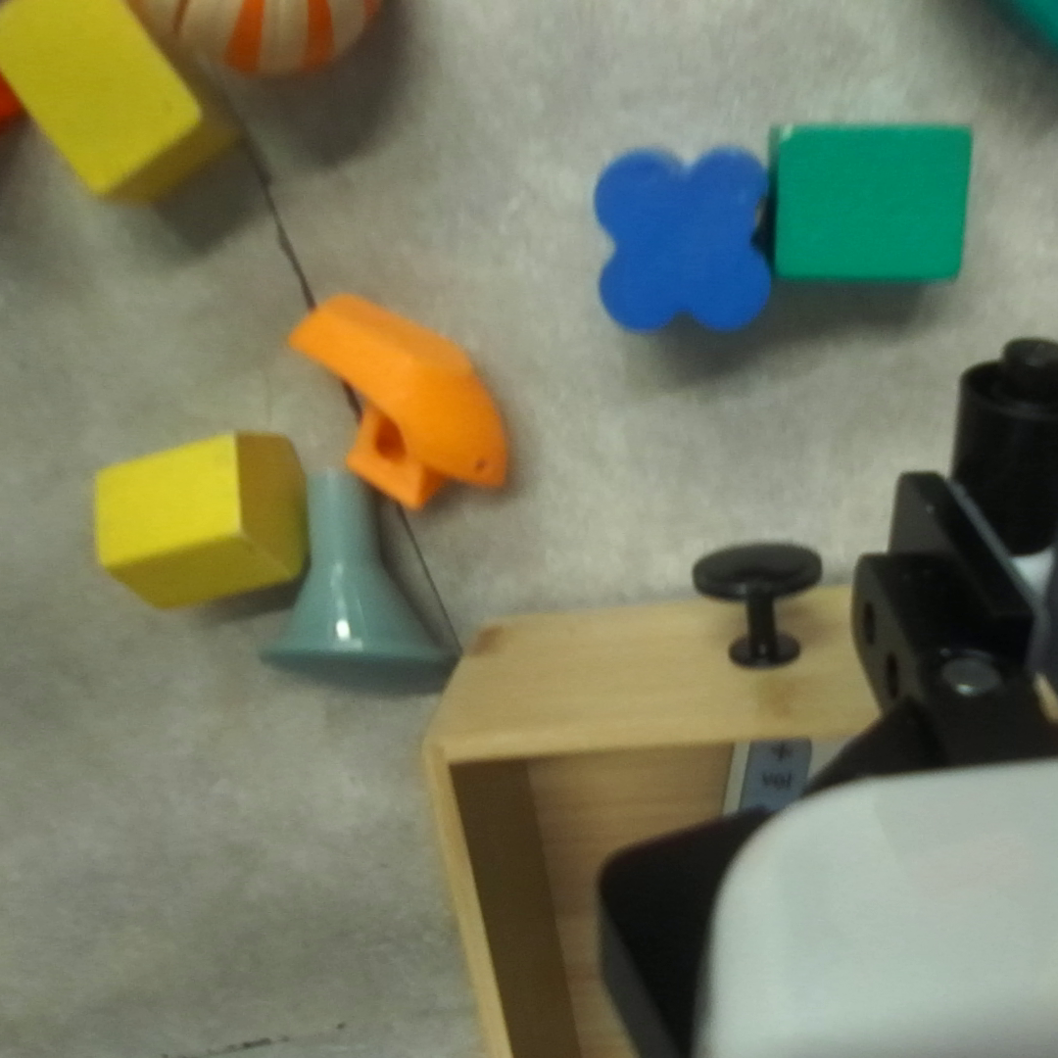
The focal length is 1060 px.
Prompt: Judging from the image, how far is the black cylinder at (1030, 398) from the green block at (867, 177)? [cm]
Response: 9.7

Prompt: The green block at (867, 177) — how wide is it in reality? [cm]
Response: 4.1

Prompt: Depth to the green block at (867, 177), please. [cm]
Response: 22.4

